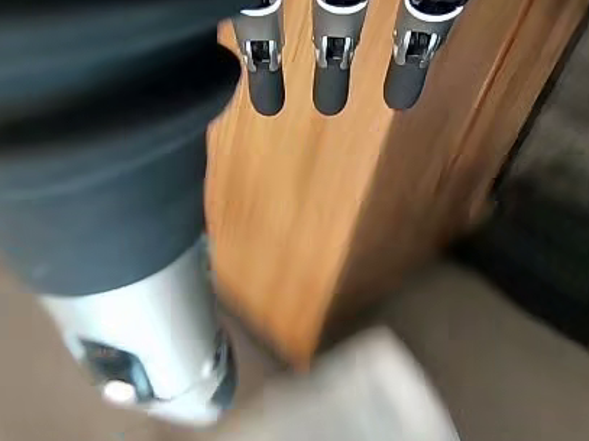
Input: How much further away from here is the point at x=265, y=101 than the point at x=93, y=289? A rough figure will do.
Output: 3 in
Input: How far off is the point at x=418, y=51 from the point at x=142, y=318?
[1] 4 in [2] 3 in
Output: 1
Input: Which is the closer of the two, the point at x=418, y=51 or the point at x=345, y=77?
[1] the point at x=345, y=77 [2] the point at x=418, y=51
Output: 2
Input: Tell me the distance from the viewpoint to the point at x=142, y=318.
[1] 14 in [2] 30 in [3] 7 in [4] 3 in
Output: 4
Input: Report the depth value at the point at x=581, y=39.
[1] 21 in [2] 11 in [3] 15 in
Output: 1
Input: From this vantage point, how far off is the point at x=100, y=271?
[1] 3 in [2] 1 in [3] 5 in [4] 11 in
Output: 1
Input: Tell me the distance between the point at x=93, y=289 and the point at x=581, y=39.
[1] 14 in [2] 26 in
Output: 2
